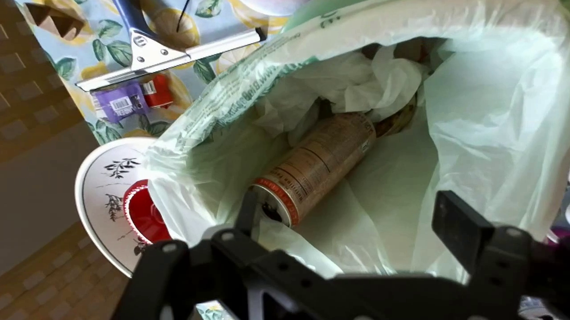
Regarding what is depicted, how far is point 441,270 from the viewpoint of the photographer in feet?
0.71

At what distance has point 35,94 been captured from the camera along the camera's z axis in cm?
63.9

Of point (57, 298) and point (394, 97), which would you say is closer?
point (394, 97)

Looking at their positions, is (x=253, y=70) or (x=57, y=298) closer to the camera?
(x=253, y=70)

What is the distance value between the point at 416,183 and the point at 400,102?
92 mm

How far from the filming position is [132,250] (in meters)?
0.58

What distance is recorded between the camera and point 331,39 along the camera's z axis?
0.19 m

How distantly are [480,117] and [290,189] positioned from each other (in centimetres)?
15.0

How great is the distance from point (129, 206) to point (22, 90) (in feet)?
1.13

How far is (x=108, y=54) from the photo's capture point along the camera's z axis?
45.5 centimetres

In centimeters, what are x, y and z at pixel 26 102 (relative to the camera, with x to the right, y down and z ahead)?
(-49.8, -11.5, 62.5)

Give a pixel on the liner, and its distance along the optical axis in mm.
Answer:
(498,116), 209 mm

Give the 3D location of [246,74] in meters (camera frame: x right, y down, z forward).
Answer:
(-0.026, -0.057, 0.212)

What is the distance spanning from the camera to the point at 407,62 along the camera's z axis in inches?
12.97

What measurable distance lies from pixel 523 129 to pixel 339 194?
0.17 meters

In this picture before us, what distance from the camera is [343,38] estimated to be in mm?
188

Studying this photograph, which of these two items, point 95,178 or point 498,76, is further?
point 95,178

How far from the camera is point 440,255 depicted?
22.2 centimetres
